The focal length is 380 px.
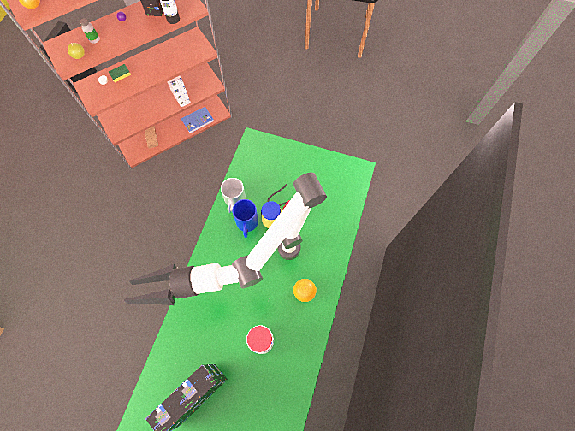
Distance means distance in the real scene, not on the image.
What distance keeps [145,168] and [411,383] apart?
6.278ft

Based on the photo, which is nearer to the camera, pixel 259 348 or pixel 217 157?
pixel 259 348

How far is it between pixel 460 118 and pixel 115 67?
208.4 cm

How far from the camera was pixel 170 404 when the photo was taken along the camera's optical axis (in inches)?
35.62

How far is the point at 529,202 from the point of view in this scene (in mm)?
2258

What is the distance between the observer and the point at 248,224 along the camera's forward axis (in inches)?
47.84

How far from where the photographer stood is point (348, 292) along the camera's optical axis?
6.740 feet

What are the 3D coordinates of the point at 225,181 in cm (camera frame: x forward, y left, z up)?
(126.2, 20.9, 11.3)

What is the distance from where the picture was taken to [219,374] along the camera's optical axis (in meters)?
1.043

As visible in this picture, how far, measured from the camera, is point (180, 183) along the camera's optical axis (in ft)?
7.501

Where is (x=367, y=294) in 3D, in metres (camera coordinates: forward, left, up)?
(2.050, -0.433, -0.430)

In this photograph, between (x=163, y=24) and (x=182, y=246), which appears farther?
(x=182, y=246)

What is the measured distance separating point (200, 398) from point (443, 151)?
2.069 m

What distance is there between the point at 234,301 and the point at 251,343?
18.8 cm

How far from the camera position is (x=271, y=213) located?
3.938ft

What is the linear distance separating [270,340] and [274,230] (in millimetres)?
353

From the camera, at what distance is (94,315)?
1995 mm

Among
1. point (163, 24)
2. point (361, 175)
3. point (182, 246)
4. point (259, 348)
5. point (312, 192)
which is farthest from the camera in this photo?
point (182, 246)

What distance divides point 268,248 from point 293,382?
0.477 meters

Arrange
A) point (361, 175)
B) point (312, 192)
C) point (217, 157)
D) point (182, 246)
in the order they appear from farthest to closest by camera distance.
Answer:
point (217, 157) > point (182, 246) > point (361, 175) > point (312, 192)

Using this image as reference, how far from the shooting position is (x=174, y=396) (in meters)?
0.912

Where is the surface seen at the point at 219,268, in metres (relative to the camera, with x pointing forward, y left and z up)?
(0.917, 0.167, -0.129)
